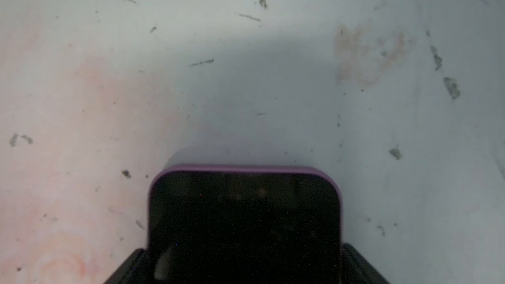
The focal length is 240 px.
The alignment correction needed for the phone at x=245, y=223 in the tool frame is 0.00 metres right and 0.02 metres up.
